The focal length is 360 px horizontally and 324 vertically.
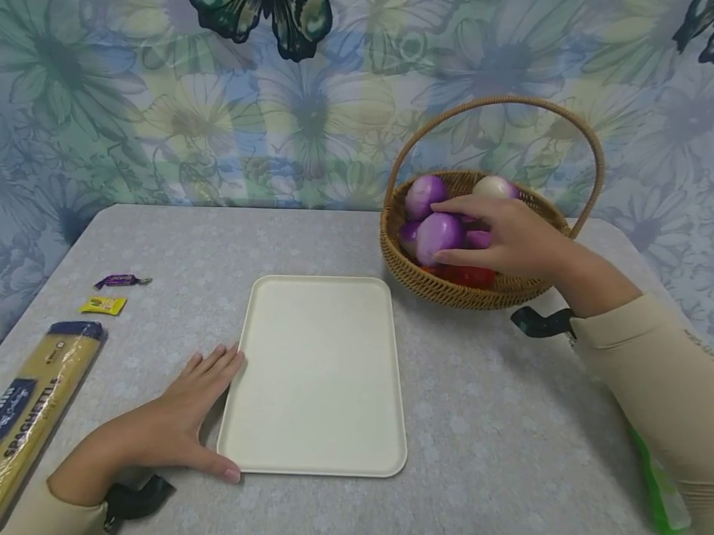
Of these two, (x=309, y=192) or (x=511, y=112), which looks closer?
(x=511, y=112)

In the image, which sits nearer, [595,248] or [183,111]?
[183,111]

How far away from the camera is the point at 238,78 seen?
50.7 cm

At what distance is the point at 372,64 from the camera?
0.50 meters

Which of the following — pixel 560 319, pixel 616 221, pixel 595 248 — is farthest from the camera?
pixel 616 221

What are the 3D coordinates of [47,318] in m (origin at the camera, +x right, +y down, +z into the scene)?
(-0.457, 0.084, 0.499)

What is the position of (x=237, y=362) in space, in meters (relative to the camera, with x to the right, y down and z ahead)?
(-0.154, 0.137, 0.459)

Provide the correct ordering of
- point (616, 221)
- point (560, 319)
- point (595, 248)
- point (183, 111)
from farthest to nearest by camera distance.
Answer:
point (616, 221)
point (595, 248)
point (183, 111)
point (560, 319)

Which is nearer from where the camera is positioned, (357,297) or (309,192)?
(357,297)

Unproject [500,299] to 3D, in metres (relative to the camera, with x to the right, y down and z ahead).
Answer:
(0.173, 0.044, 0.458)

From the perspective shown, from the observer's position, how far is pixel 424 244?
44.6cm

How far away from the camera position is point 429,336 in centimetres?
52.8

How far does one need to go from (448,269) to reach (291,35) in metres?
0.41

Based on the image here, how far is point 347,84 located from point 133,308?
0.49 metres

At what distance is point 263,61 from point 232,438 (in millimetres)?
546

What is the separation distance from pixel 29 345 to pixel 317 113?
1.838 feet

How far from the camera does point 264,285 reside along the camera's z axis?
56.2 centimetres

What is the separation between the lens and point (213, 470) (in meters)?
0.37

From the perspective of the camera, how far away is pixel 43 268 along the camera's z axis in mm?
538

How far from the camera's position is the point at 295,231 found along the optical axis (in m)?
0.65

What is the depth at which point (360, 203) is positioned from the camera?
28.02 inches

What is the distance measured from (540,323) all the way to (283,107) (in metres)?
0.48

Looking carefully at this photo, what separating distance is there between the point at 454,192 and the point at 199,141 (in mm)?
435
